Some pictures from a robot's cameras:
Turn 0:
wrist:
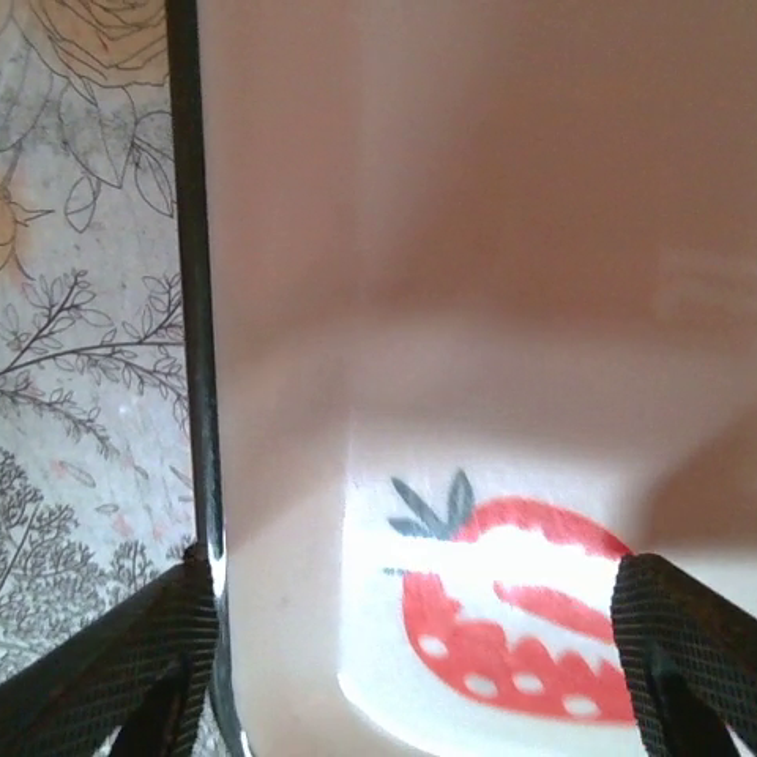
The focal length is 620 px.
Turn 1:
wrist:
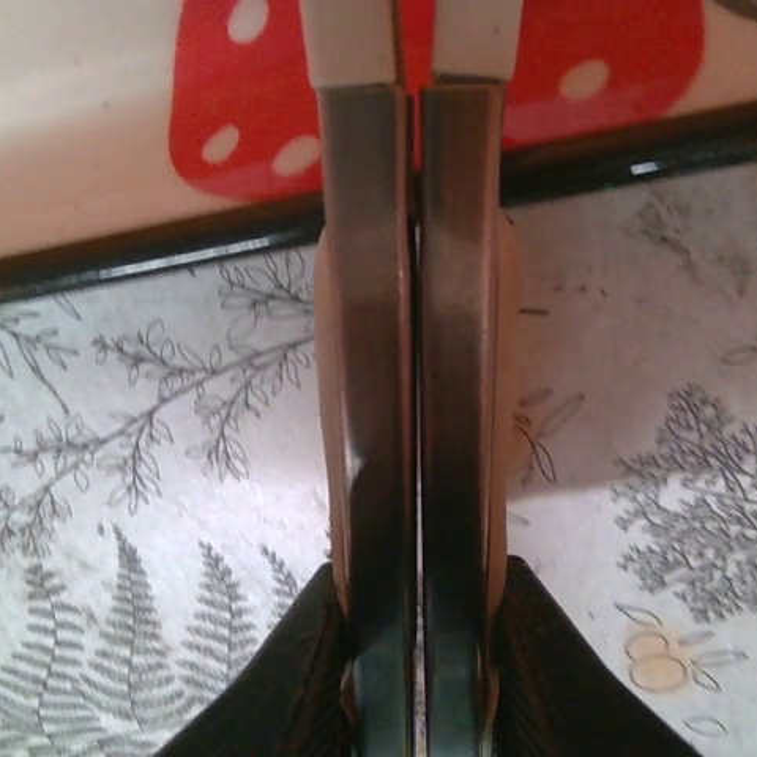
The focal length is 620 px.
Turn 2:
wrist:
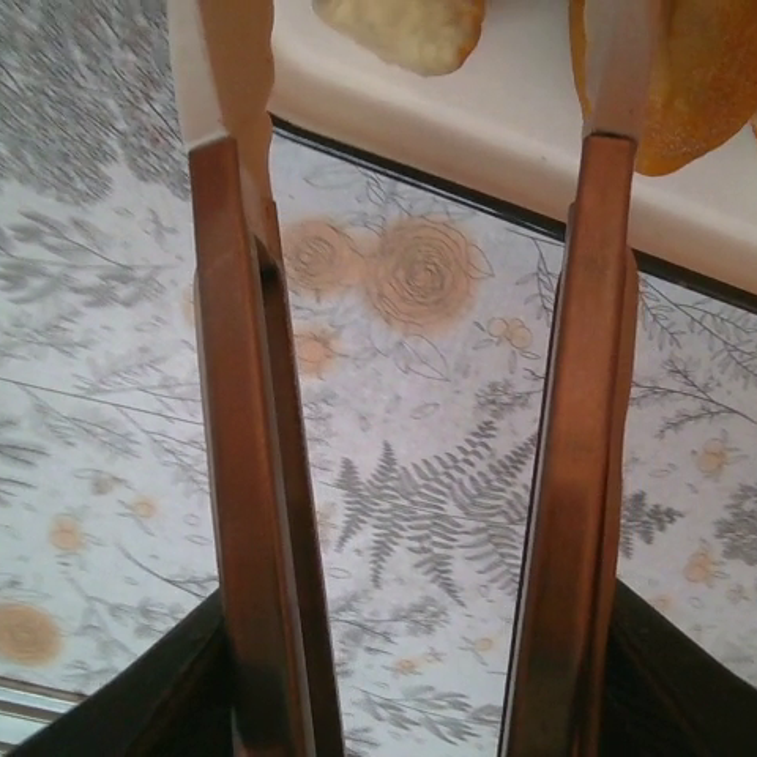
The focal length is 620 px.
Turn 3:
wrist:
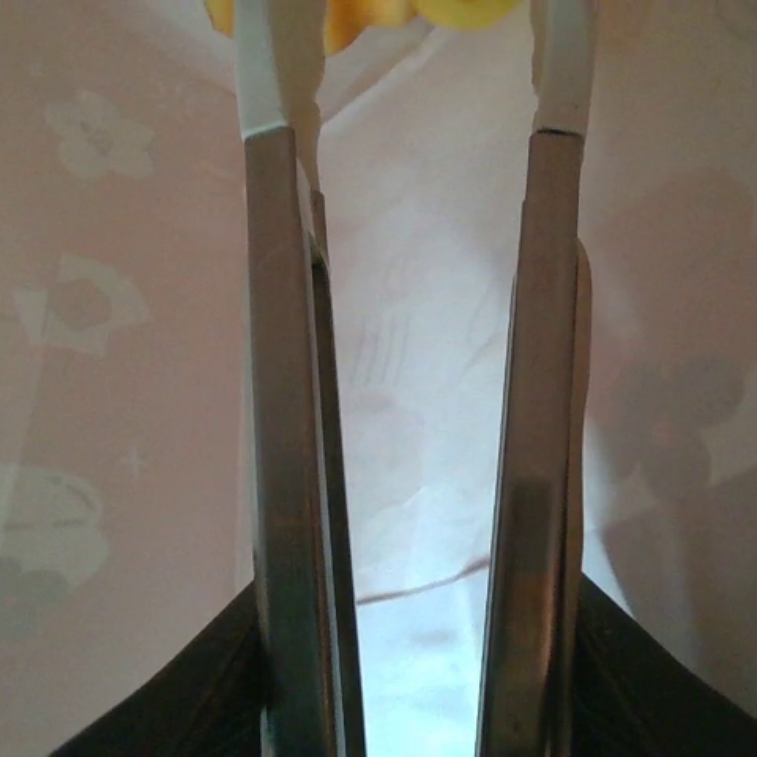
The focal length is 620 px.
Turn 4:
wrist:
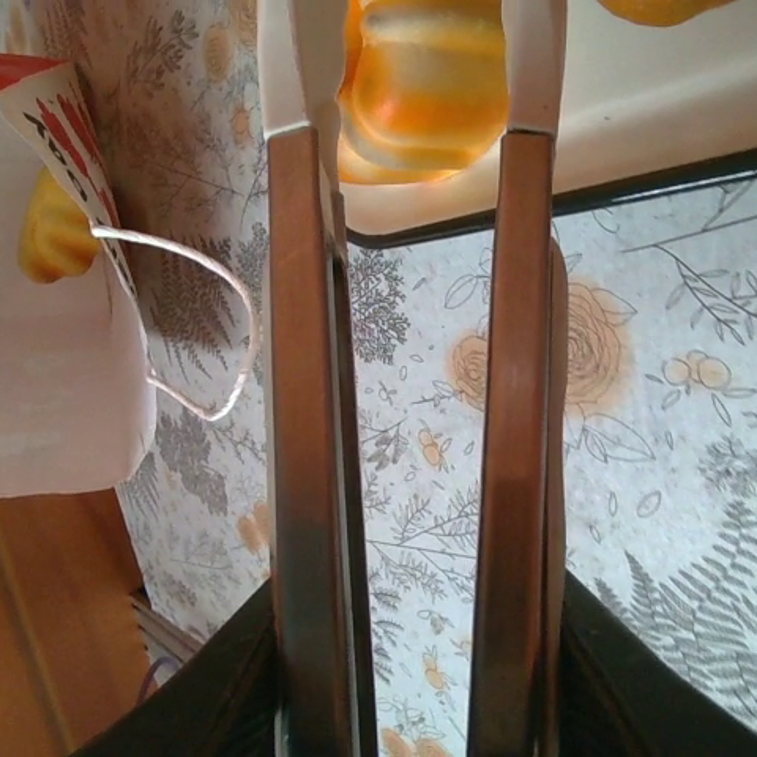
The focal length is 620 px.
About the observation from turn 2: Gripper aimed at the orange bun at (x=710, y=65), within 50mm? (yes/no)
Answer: no
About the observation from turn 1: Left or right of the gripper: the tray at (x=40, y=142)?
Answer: left
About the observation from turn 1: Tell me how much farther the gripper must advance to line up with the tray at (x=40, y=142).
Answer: 27mm
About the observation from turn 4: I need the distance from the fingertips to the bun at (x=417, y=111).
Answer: 131mm
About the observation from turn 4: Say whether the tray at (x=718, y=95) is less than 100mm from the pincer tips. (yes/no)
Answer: no
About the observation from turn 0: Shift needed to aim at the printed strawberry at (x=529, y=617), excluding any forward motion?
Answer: 21mm right; 16mm down
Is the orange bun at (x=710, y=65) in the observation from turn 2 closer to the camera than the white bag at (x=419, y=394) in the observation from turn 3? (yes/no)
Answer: yes
